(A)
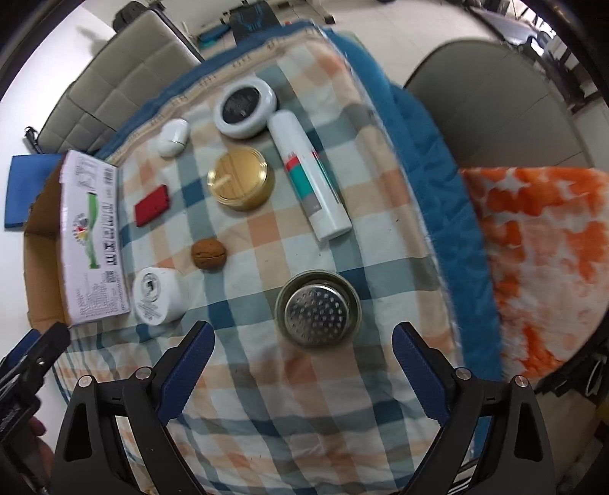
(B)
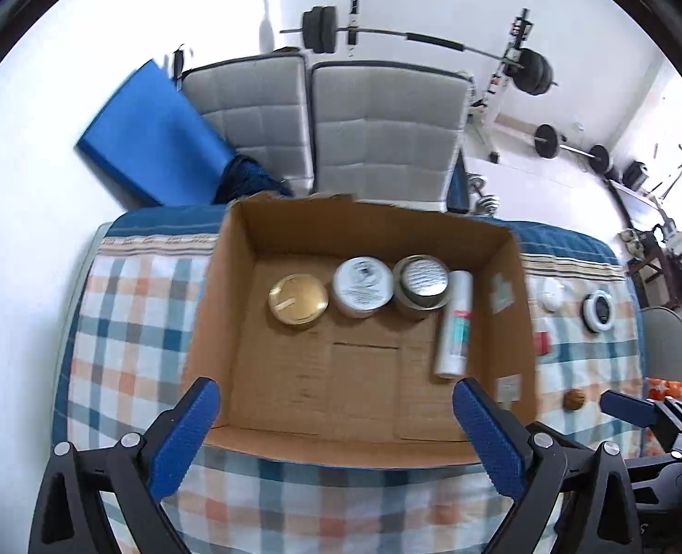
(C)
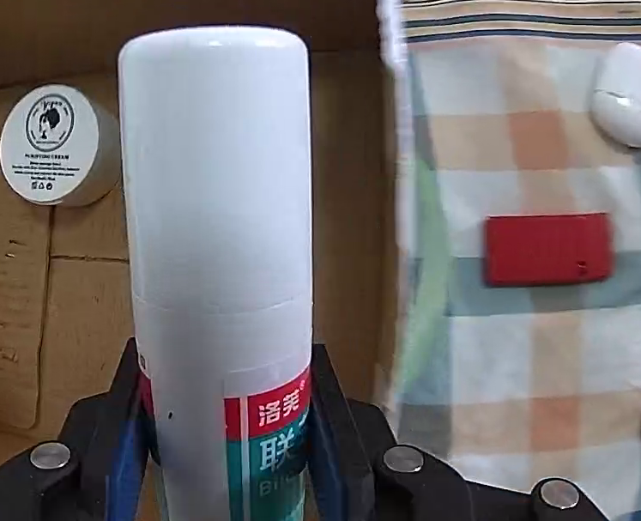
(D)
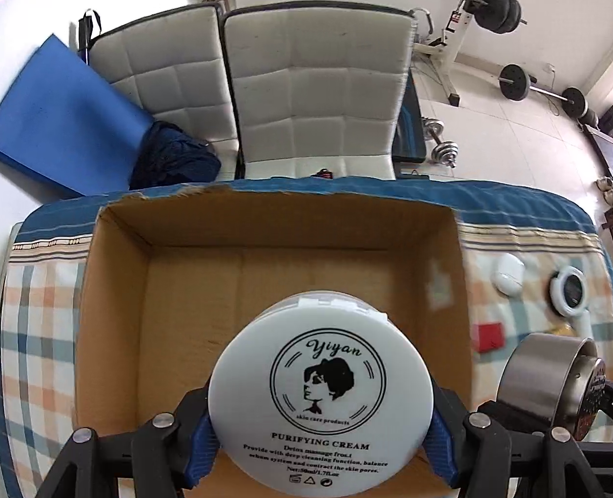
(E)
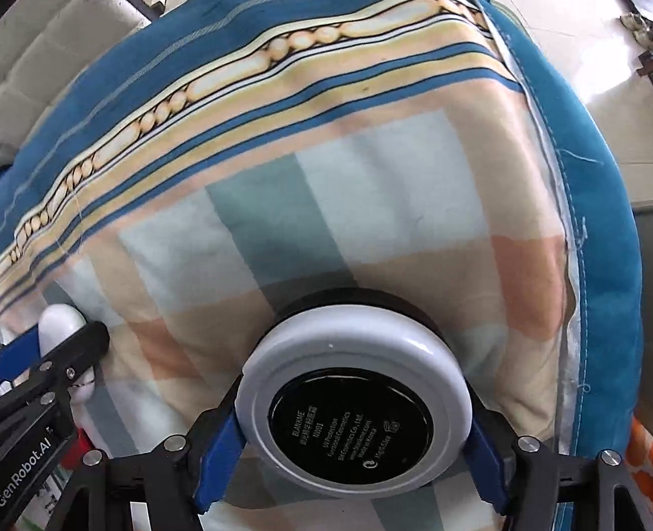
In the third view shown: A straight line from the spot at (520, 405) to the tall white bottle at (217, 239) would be 24 centimeters long.
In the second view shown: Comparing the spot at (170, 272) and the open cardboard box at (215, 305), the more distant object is the spot at (170, 272).
